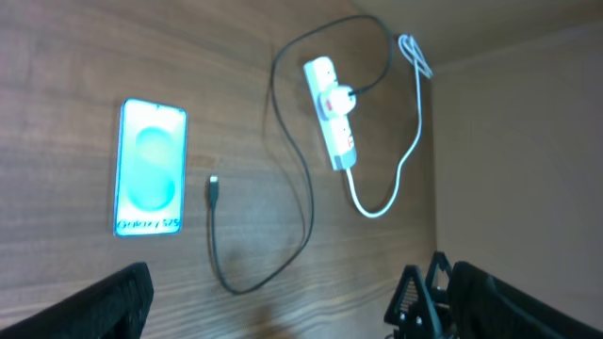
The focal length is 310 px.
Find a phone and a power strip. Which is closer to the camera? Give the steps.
Phone: at (152, 145), depth: about 33.9 cm
Power strip: at (318, 69), depth: about 53.3 cm
Compare the depths: 33.9 < 53.3
Closer to the camera: phone
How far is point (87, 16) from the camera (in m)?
0.307
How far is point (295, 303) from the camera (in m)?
0.490
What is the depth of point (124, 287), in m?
0.081
